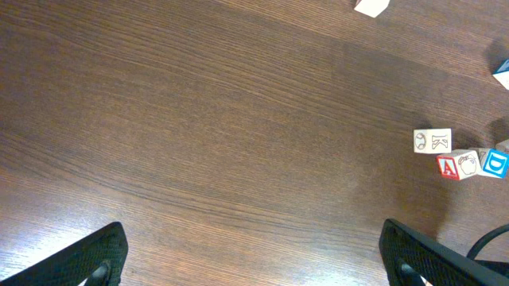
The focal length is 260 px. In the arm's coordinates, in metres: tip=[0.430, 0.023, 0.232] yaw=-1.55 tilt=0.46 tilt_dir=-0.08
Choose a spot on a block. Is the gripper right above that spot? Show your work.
Block: at (432, 139)
Spot straight below the gripper: (244, 170)
Offset right in the picture ≈ 0.231 m
Offset up in the picture ≈ 0.042 m
Picture right, in the arm's axes = (cos(yaw), sin(yaw)) = (cos(-1.55), sin(-1.55)) = (0.021, -1.000)
Picture up, in the arm's axes = (-sin(yaw), cos(yaw)) = (1.000, 0.021)
Move = offset right × picture right + offset up × picture up = 0.231 × (0.021, -1.000) + 0.042 × (1.000, 0.021) = (0.047, -0.230) m
New position = tip + move = (0.430, 0.023) + (0.047, -0.230) = (0.477, -0.207) m
Distance to move = √(0.047² + (-0.230)²) = 0.235 m
Lined up (within 0.02 m)? 0.235 ≥ 0.02, so no
